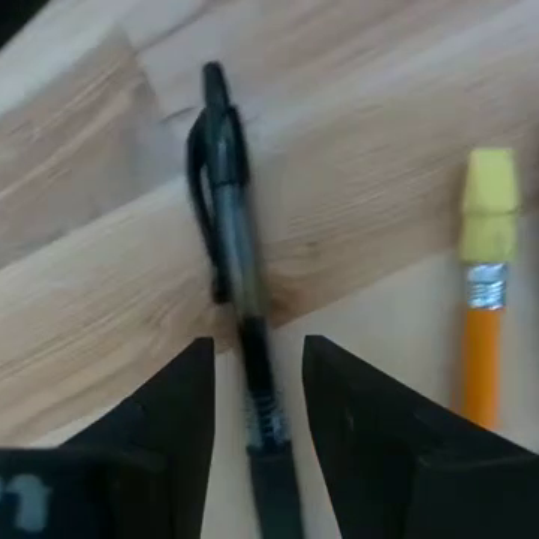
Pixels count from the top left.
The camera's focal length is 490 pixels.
**Question:** Hey, the gripper's getting a bit close to the black pen at pixel x=217, y=162 — which way should it scoot sideways to line up?
A. left B. right
**Answer:** A.

**Question:** Someone wants to drag the black pen at pixel x=217, y=162 to the yellow-tipped pencil at pixel x=490, y=201. Do they drag it right or left in the picture?
A. left B. right
**Answer:** B.

